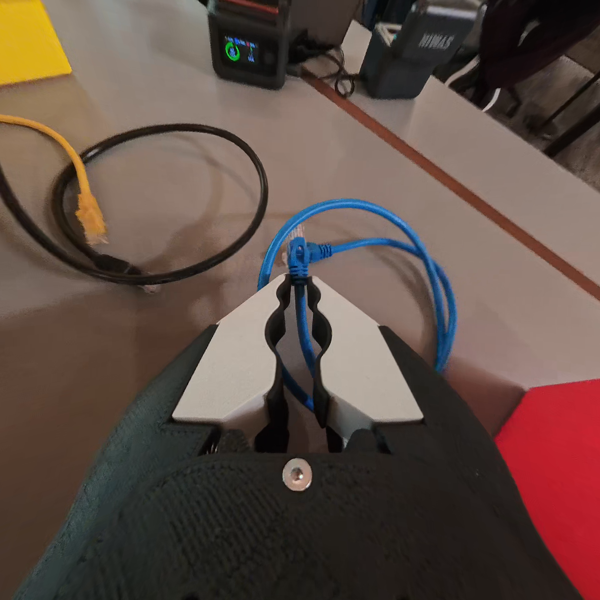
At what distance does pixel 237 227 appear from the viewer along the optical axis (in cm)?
20.8

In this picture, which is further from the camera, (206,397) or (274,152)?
(274,152)

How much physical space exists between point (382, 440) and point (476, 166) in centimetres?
36.2

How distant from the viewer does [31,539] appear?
123 mm

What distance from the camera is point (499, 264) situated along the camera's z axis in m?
0.251

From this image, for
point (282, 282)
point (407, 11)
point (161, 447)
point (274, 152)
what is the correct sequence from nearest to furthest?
point (161, 447) < point (282, 282) < point (274, 152) < point (407, 11)

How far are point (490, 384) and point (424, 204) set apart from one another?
17.8 cm

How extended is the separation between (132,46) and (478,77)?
206.3 cm

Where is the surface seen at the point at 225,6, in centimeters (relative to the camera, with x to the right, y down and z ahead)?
(-6.8, -26.8, 23.0)

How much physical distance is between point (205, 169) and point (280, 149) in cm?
7.8

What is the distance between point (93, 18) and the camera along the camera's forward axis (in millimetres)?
264

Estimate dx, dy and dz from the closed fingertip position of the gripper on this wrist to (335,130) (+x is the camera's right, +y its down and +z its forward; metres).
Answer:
(0.039, -0.172, 0.122)

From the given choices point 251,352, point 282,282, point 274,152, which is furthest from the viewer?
point 274,152

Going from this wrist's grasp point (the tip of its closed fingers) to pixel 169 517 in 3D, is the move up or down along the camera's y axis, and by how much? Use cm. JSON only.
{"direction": "down", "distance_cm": 5.2}

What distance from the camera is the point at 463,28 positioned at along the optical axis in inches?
9.71

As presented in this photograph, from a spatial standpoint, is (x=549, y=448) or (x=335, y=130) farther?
(x=335, y=130)

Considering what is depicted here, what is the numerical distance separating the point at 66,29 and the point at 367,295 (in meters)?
0.396

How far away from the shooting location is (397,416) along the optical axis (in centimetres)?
6.5

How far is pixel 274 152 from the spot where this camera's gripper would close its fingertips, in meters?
0.162

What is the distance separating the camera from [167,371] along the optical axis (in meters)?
0.077

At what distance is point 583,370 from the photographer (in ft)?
0.732

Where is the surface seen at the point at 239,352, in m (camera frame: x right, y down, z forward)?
(-0.020, 0.018, 0.084)

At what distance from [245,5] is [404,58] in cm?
16.3

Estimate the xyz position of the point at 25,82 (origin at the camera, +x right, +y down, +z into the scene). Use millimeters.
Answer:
(-239, -188, 219)

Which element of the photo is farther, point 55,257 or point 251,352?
point 55,257

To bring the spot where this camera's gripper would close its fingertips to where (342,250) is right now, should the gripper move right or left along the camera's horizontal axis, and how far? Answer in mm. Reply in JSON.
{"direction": "right", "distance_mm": 38}

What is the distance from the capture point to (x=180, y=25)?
0.945 feet
